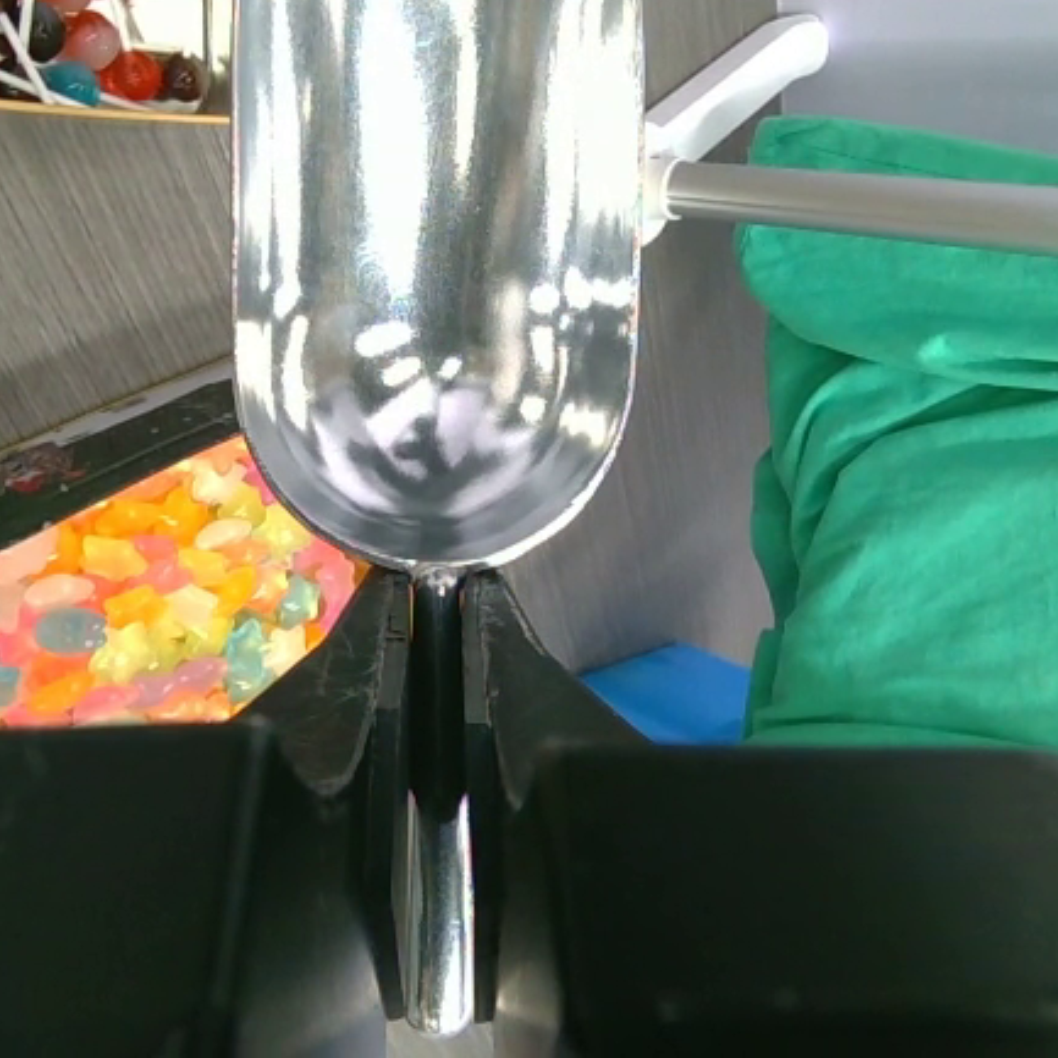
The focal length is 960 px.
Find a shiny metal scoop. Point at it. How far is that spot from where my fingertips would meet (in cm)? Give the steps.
Where the fingertips would meet: at (442, 586), depth: about 14.9 cm
Shiny metal scoop: at (438, 54), depth: about 12.3 cm
Forward = object depth - fingertip depth = 12.3 - 14.9 = -2.6 cm
Right of the fingertips: about 0.0 cm
Down from the fingertips: about -7.2 cm
Distance = sqrt(forward^2 + right^2 + down^2) = sqrt((-2.6)^2 + 0.0^2 + (-7.2)^2) = 7.7 cm
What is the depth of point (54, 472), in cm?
26.4
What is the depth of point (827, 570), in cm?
39.0
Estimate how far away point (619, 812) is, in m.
0.039
